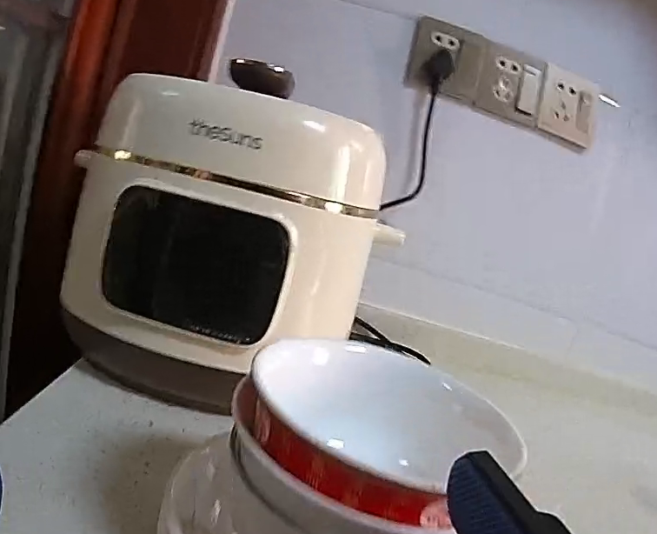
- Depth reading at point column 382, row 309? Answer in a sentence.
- The depth is 0.667 m.
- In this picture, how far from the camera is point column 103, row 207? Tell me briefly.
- Roughly 0.340 m.
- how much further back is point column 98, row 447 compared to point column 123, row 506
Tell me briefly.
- 0.041 m, approximately.
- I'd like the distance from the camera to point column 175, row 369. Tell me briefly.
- Maybe 0.348 m.
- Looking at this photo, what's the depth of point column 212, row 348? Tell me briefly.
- Estimated at 0.339 m.
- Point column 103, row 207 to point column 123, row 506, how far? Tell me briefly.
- Best guess: 0.198 m.
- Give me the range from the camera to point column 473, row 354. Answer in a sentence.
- I'd say 0.675 m.
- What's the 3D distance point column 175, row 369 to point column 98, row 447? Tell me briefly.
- Somewhere around 0.081 m.
